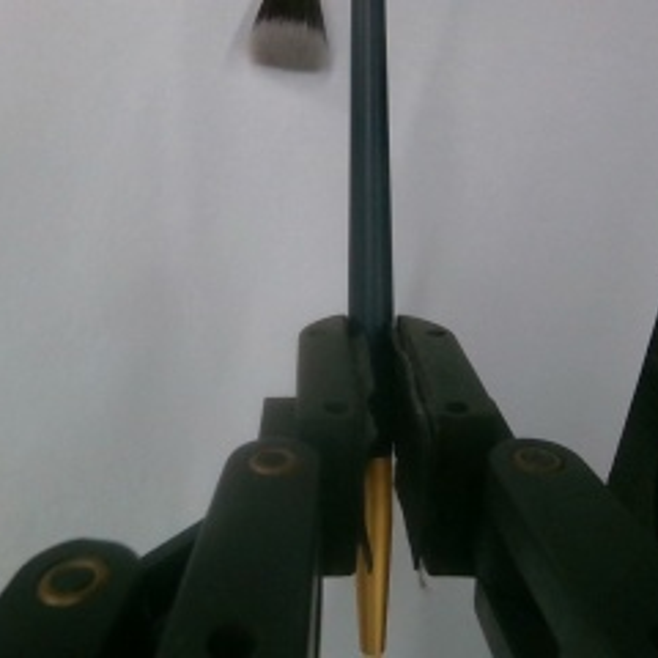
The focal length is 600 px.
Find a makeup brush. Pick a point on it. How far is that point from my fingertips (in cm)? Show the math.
Where the fingertips would meet: at (366, 368), depth ≈ 11.4 cm
Makeup brush: at (289, 34), depth ≈ 18.7 cm
Ahead = object depth − fingertip depth = 18.7 − 11.4 = 7.3 cm
Right of the fingertips ≈ -1.8 cm
Down from the fingertips ≈ -10.1 cm
Total distance = √(ahead² + right² + down²) = √(7.3² + (-1.8)² + (-10.1)²) = 12.6 cm
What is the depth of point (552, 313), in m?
0.189
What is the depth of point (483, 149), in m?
0.198
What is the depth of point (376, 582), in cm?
9.1
